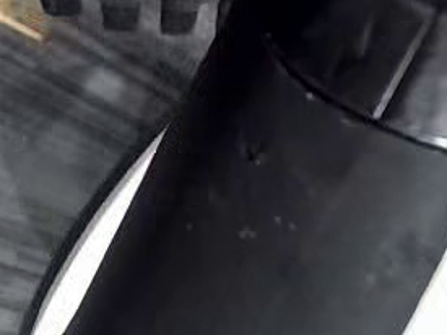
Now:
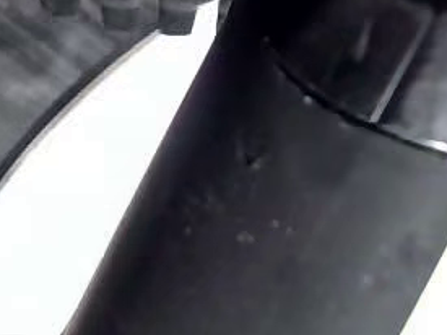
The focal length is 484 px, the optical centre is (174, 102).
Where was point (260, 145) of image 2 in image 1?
on the gripper
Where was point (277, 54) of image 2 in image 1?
on the gripper
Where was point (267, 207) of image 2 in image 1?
on the gripper
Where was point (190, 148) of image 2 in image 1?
on the gripper
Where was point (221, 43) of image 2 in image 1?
on the gripper
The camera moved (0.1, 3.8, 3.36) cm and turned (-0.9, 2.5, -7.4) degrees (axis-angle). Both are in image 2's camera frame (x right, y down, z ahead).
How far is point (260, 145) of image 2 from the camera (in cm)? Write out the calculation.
Match in image 1: it moves with the camera, so can't triangulate
Estimated depth: about 6.3 cm
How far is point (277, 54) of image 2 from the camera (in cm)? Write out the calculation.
Match in image 1: it moves with the camera, so can't triangulate
Estimated depth: about 6.3 cm
